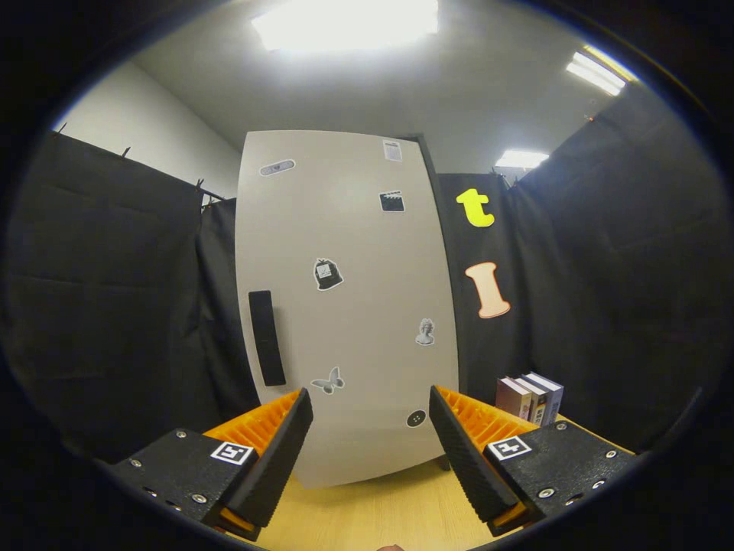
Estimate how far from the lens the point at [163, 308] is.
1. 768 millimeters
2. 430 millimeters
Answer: 1
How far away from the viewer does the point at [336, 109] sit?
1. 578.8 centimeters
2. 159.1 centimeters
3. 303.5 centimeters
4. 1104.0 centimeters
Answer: 2
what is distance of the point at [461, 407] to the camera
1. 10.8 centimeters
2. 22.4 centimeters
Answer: 1
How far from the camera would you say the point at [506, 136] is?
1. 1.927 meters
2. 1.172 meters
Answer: 1
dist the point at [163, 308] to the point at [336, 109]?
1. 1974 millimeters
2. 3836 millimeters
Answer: 1
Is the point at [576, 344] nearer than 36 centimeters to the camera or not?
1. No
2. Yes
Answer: 1
